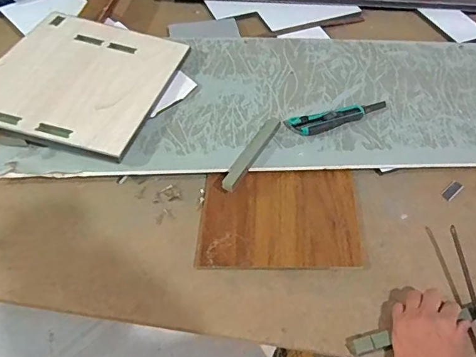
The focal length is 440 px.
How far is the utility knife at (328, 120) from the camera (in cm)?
79.3
